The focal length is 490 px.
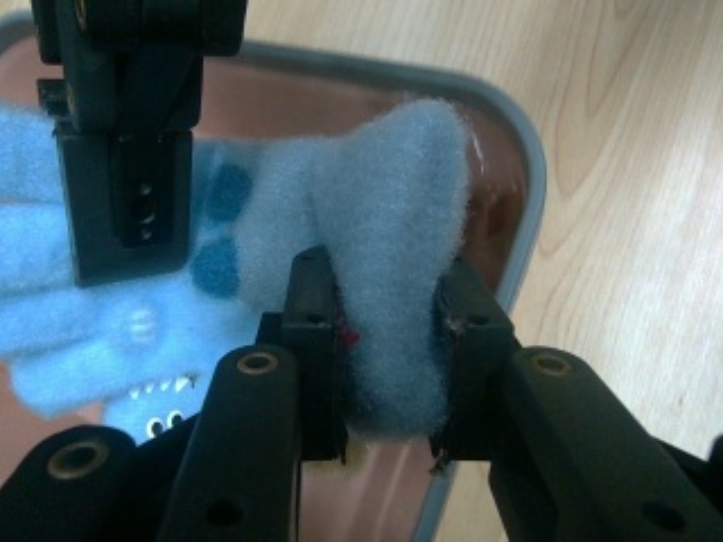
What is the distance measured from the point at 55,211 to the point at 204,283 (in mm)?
36

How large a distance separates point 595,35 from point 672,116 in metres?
0.05

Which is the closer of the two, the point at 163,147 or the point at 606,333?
the point at 163,147

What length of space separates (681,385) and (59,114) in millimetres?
222

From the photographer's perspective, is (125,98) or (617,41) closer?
(125,98)

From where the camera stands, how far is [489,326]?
0.07m

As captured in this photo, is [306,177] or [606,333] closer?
[306,177]

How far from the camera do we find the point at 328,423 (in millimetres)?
74

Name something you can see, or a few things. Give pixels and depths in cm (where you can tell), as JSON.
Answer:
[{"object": "fluffy light-blue glove", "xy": [382, 226], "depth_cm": 8.4}, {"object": "pink tub", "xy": [516, 147]}]

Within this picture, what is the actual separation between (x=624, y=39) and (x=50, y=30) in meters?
0.23

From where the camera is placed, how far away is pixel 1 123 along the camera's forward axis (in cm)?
9.2

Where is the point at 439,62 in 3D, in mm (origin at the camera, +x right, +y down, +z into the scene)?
(38, -104, 247)

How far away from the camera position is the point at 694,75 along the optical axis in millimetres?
215

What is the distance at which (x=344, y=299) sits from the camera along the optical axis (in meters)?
0.09

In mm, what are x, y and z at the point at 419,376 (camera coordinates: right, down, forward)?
(9, 17, 78)

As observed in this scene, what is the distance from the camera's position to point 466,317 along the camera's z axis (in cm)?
7.5

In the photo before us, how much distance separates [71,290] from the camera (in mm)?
110

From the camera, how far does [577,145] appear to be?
0.22 meters
